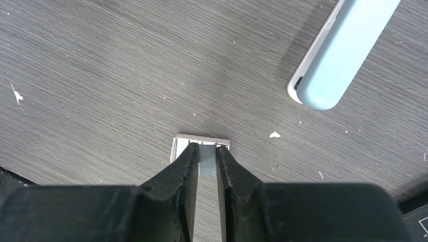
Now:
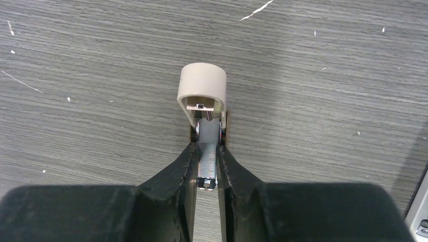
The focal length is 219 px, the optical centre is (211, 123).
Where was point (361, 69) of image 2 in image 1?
out of view
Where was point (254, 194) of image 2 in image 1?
on the gripper
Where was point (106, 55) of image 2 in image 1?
out of view
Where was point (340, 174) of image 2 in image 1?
[249, 26]
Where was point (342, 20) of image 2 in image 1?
out of view
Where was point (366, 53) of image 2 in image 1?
out of view
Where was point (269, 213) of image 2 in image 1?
on the gripper
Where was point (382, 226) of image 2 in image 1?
on the gripper
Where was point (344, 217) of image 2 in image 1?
on the gripper
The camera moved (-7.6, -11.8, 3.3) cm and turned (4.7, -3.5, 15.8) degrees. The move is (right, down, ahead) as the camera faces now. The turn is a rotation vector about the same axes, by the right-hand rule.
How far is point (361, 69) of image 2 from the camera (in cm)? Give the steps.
Match in image 1: out of view, so can't triangulate
Depth by eye ≈ 14.9 cm
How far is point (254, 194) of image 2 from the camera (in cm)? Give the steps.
Match in image 1: it moves with the camera, so can't triangulate
Depth by eye ≈ 4.0 cm
